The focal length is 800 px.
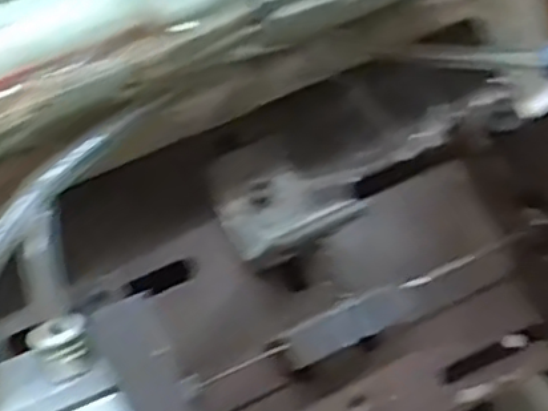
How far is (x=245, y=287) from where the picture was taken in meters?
0.329

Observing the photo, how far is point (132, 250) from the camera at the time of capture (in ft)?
1.089

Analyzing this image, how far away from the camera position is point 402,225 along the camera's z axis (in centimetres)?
34.8

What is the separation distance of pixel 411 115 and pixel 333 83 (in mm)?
35

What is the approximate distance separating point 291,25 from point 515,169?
109 mm

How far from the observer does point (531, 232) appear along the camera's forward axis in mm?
326

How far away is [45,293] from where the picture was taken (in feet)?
0.804

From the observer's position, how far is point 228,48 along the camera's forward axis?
0.279m

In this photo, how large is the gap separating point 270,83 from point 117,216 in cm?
8.9

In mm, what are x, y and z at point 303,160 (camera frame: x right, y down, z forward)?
(11, -18, 346)

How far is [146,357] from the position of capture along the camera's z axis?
0.787 feet

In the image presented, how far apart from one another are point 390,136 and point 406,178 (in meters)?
0.019

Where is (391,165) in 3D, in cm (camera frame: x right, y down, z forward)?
(4.7, -1.5, 35.2)

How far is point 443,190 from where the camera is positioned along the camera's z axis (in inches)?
13.92

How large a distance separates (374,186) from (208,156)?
0.233 feet

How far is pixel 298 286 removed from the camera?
0.333 meters

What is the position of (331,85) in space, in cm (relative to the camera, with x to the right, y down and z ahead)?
(2.2, -4.9, 35.6)
